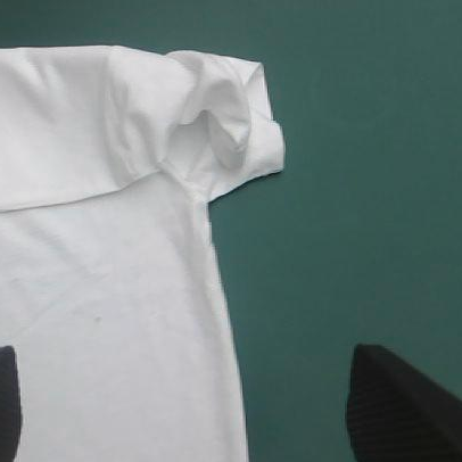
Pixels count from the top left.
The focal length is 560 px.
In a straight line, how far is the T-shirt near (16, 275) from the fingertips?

Close to 0.287 meters.

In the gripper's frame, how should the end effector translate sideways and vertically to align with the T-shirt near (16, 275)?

Shift 0.110 meters to the left and 0.088 meters down.

